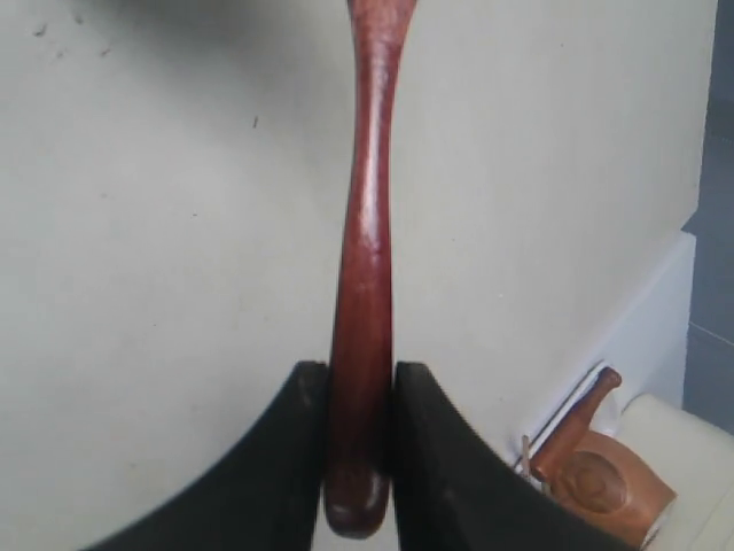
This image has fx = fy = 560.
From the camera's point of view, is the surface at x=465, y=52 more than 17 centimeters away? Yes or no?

yes

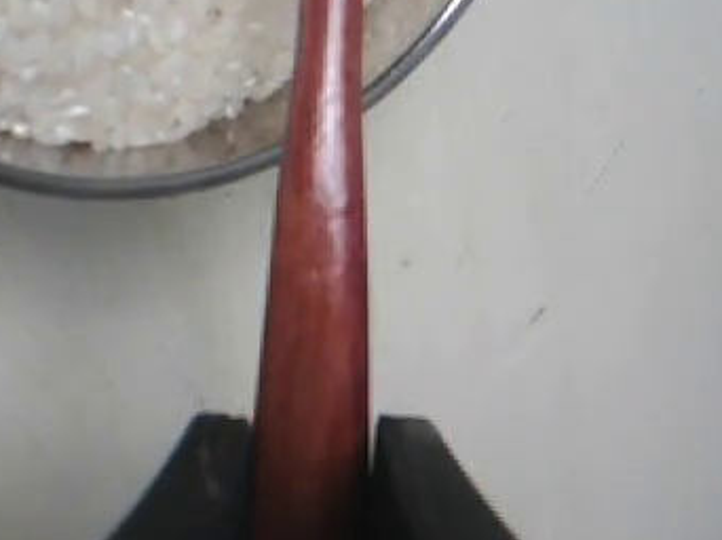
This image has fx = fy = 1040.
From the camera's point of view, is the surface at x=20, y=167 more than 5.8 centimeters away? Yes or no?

yes

